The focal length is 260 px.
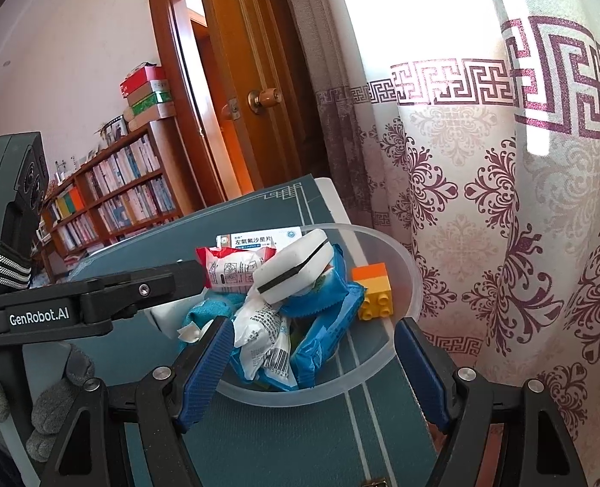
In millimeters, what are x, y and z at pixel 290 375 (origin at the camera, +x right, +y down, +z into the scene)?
(-7, 90, 163)

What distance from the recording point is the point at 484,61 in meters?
0.162

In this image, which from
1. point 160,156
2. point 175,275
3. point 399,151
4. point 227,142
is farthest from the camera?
point 227,142

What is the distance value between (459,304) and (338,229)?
21.2 cm

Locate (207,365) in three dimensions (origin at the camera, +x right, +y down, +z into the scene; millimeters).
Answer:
(-34, 44, 84)

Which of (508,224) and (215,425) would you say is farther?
(508,224)

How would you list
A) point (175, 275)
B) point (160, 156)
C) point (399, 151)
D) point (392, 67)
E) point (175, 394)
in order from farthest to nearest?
1. point (160, 156)
2. point (399, 151)
3. point (392, 67)
4. point (175, 275)
5. point (175, 394)

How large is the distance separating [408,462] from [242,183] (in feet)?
6.411

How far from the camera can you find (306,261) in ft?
0.570

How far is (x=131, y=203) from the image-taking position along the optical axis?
1.399 m

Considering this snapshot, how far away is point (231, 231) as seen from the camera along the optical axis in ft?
1.526

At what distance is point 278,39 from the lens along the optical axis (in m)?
0.704

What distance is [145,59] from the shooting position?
106.7 centimetres

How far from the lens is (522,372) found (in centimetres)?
11.8

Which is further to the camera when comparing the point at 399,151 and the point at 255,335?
the point at 399,151

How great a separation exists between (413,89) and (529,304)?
229mm

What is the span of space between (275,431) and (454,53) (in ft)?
1.192

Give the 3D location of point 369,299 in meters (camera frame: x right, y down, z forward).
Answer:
(0.057, 0.047, 0.210)

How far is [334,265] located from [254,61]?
0.707 m

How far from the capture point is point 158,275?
4.35 inches

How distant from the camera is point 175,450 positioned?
0.043m

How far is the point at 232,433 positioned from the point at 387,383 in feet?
0.412

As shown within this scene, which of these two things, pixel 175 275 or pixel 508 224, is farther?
pixel 508 224
